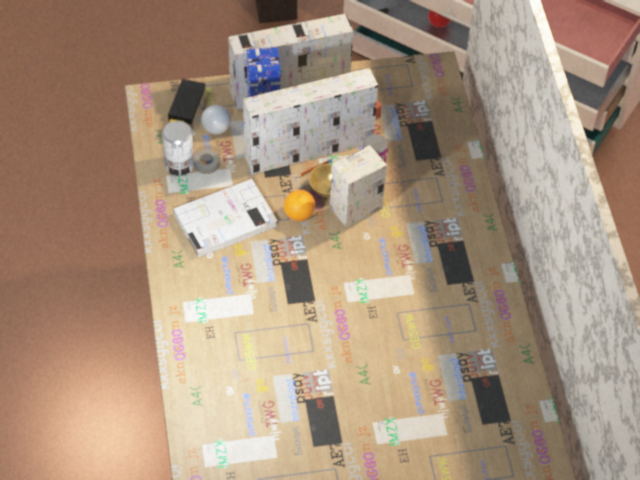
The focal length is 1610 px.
Estimate depth: the box at 296,53. Round it. Somewhere near 3.7 metres.
Estimate depth: the book at 225,217. Round it. Somewhere near 3.5 metres.
Estimate depth: the can at 178,148. Round it. Somewhere near 3.5 metres.
Estimate depth: the surface at 121,44. Round it. Somewhere near 5.1 metres.
Estimate depth: the surface at 192,210. Round it. Somewhere near 3.5 metres.
